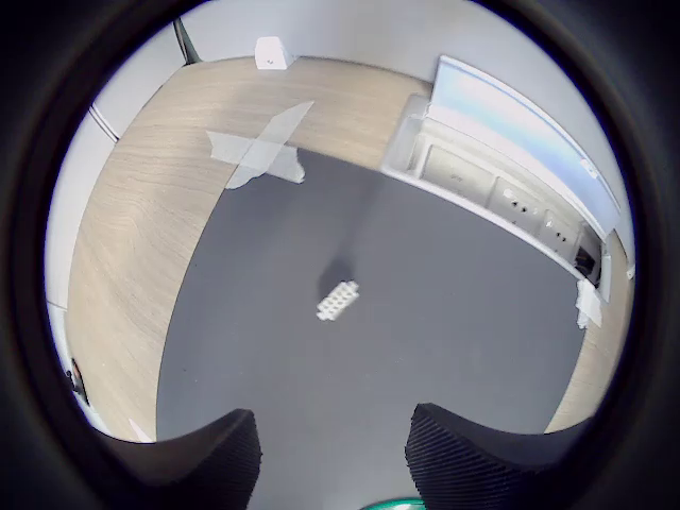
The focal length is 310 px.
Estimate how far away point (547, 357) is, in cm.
18.5
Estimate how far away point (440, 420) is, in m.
0.07
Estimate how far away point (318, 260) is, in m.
0.21
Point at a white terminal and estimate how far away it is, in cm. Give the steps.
Position in the image: (345, 292)
Edges: (319, 318), (355, 282)
Size in pixels = √((355 - 319)² + (318 - 282)²) = 51 px
Actual size ≈ 3.2 cm
Distance from the camera = focal length · actual size / size in pixels = 310 · 3.2 / 51 = 19.5 cm
